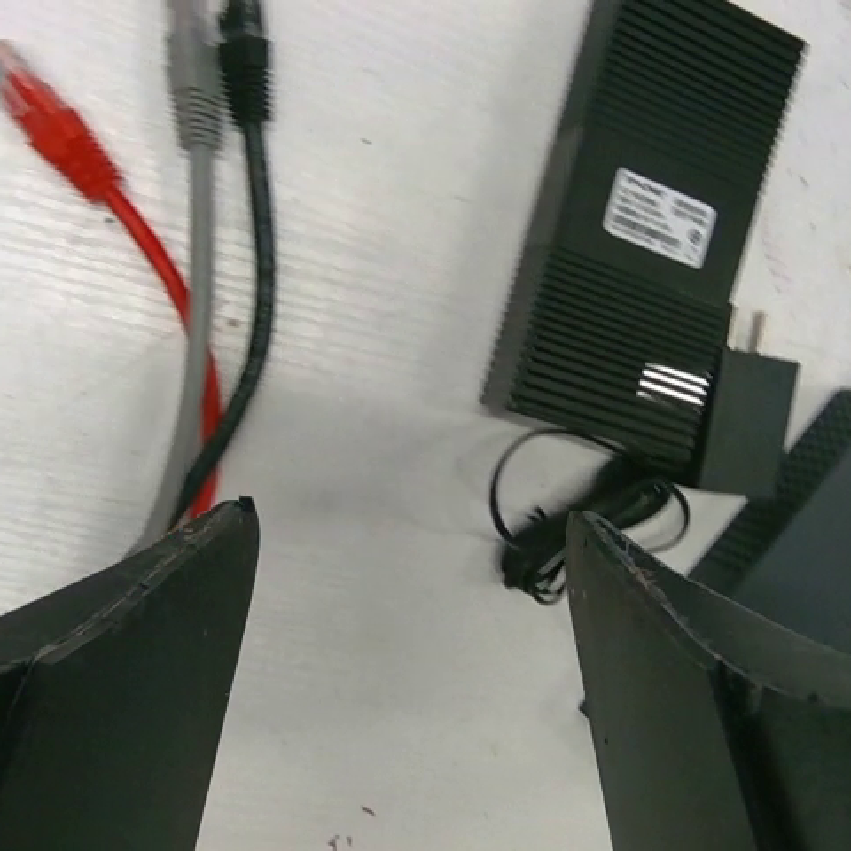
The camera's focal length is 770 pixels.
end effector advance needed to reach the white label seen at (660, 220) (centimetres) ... 12.3
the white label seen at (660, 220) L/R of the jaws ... right
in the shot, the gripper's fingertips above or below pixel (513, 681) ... above
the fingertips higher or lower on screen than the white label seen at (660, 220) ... lower
